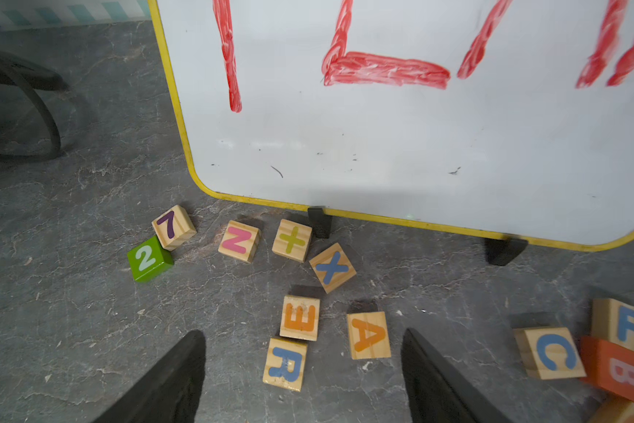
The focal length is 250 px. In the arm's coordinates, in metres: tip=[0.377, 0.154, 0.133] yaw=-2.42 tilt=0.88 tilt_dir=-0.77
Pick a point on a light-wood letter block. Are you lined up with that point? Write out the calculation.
Light-wood letter block: pixel (284, 372)
Where the gripper would land, going straight down: (318, 337)
Offset right in the picture ≈ -0.026 m
Offset up in the picture ≈ -0.022 m
Picture right, in the arm's axes = (cos(yaw), sin(yaw)) = (cos(-2.42), sin(-2.42)) = (-0.751, -0.661)
Picture up, in the arm's axes = (-sin(yaw), cos(yaw)) = (0.661, -0.751)
Move = offset right * picture right + offset up * picture up = -0.026 * (-0.751, -0.661) + (-0.022) * (0.661, -0.751) = (0.005, 0.034) m
Target = tip + move = (0.377, 0.154) + (0.005, 0.034) = (0.382, 0.188) m
Distance to move = sqrt(0.005^2 + 0.034^2) = 0.034 m
Lined up (within 0.02 m)? 0.034 >= 0.02, so no
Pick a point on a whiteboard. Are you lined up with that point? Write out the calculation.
Whiteboard: pixel (517, 153)
Where the gripper would land, going straight down: (318, 337)
Offset right in the picture ≈ 0.137 m
Offset up in the picture ≈ 0.106 m
Picture right, in the arm's axes = (cos(yaw), sin(yaw)) = (cos(-2.42), sin(-2.42)) = (-0.751, -0.661)
Picture up, in the arm's axes = (-sin(yaw), cos(yaw)) = (0.661, -0.751)
Move = offset right * picture right + offset up * picture up = 0.137 * (-0.751, -0.661) + 0.106 * (0.661, -0.751) = (-0.033, -0.170) m
Target = tip + move = (0.377, 0.154) + (-0.033, -0.170) = (0.344, -0.016) m
Distance to move = sqrt((-0.033)^2 + (-0.170)^2) = 0.173 m
Lined up (within 0.02 m)? 0.173 >= 0.02, so no
